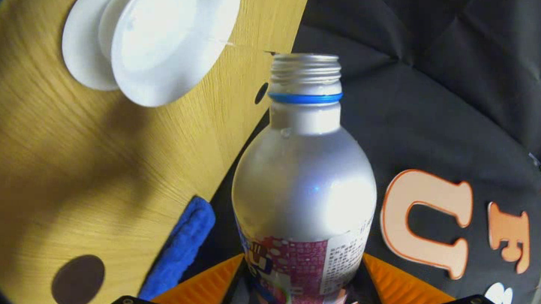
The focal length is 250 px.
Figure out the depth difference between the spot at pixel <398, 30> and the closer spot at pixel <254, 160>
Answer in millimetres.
Approx. 428 mm
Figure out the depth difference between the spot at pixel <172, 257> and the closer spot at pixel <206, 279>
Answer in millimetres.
Approx. 252 mm
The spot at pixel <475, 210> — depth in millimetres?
Approx. 468 mm
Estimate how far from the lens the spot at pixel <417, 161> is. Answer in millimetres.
Approx. 531 mm
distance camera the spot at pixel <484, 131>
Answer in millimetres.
Approx. 562 mm
